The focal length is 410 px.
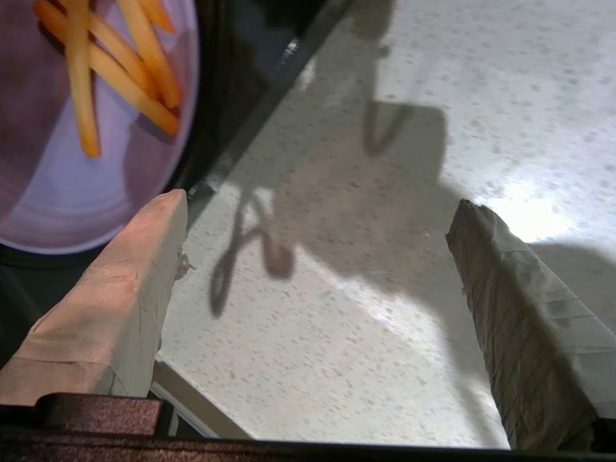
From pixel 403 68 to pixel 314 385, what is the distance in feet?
0.651

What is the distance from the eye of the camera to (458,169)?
218 millimetres

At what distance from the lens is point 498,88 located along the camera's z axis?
20.5 cm

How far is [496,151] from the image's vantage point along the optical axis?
0.695ft

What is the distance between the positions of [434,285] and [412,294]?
0.045 ft

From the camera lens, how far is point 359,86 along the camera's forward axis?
22.0 centimetres

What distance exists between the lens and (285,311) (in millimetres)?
264

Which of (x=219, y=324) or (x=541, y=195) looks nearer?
(x=541, y=195)

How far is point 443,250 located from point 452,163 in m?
0.047

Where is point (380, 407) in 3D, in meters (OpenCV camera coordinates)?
(0.045, 0.112, 0.263)

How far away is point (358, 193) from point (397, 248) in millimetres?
38

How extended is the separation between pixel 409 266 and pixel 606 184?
3.96 inches

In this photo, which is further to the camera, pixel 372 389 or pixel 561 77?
pixel 372 389

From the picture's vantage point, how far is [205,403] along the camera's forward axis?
0.296 metres

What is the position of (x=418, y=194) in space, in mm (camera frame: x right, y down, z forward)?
(59, -20, 226)

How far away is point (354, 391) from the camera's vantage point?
0.265 m

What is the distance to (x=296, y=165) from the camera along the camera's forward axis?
239mm

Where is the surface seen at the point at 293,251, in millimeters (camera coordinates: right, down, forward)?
(-10, 12, 253)

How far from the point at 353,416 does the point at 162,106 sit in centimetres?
22.0

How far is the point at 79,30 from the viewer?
186 millimetres

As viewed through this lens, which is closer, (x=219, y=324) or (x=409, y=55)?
(x=409, y=55)
